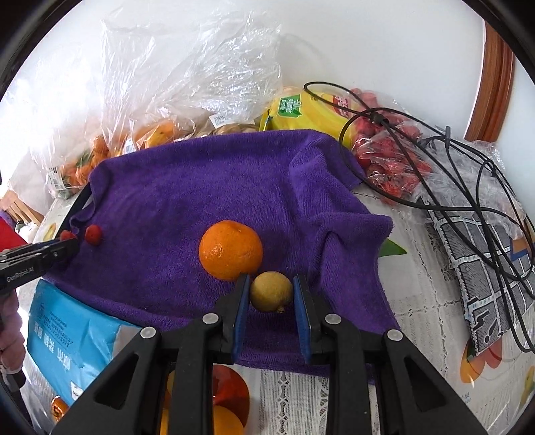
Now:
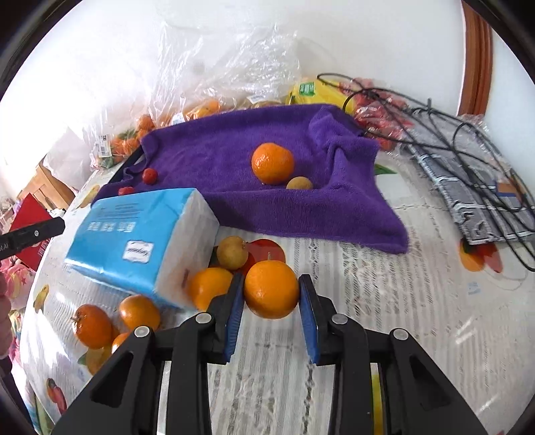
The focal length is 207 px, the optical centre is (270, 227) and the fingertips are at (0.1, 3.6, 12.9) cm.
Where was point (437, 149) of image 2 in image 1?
[459, 210]
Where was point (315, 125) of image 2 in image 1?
[299, 174]
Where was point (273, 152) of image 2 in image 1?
[229, 238]
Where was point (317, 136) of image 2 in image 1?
[300, 193]
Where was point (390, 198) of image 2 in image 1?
[393, 298]
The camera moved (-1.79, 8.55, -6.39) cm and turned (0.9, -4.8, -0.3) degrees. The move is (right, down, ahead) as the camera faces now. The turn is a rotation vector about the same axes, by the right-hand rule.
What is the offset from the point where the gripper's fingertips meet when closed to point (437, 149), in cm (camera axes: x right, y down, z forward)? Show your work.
In image 1: (459, 210)
Lens distortion: too large to triangulate
Depth ≈ 18.4 cm
Right of the camera ≈ 21.1 cm
Down from the camera ≈ -9.9 cm
From the fingertips = (right, down, depth) − fingertips = (21.1, -9.9, 18.4) − (0.1, 3.6, 12.9) = (21.0, -13.5, 5.5) cm
Is that point where the fingertips would close? no
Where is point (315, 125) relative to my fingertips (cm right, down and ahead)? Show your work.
In image 1: (299, 174)
Lens distortion: too large to triangulate
Depth ≈ 23.5 cm
Right of the camera ≈ 5.7 cm
Down from the camera ≈ -12.8 cm
From the fingertips = (right, down, depth) − fingertips = (5.7, -12.8, 23.5) − (0.1, 3.6, 12.9) = (5.6, -16.4, 10.6) cm
Is that point where the fingertips would close? no
